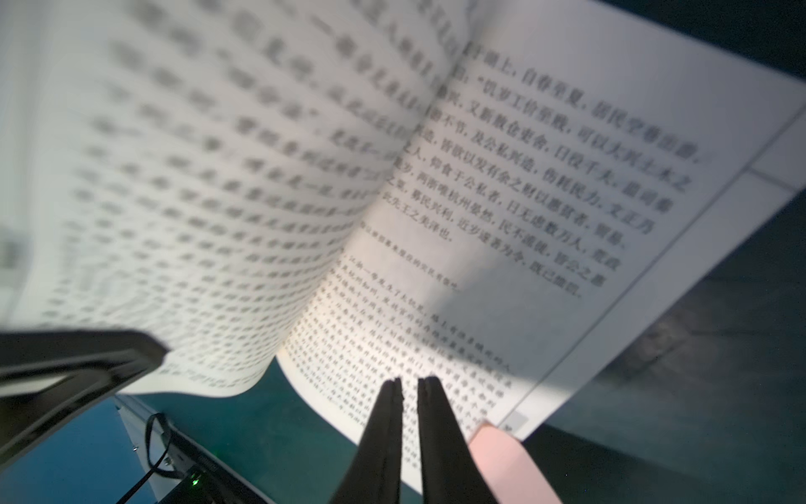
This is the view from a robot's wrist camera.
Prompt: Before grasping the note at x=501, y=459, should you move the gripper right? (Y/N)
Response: Y.

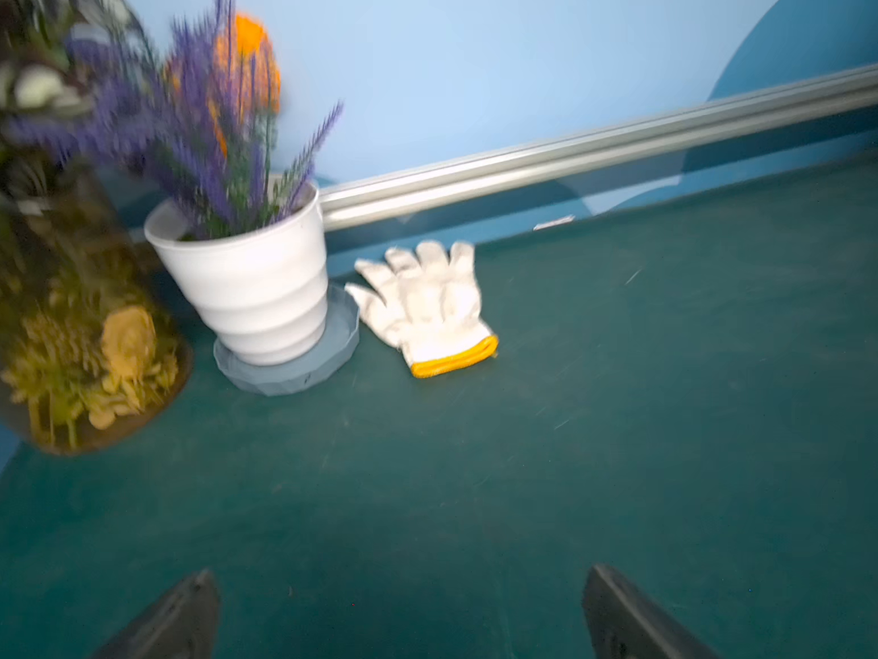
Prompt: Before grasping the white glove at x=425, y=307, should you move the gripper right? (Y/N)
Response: Y.

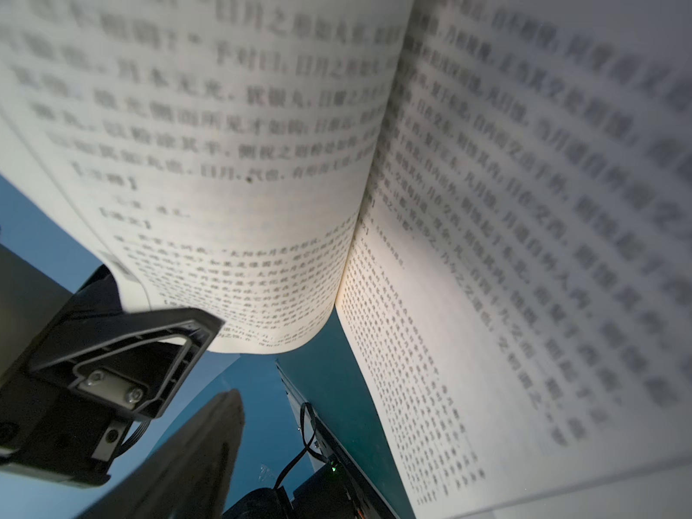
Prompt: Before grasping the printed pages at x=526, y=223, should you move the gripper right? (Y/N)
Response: Y.

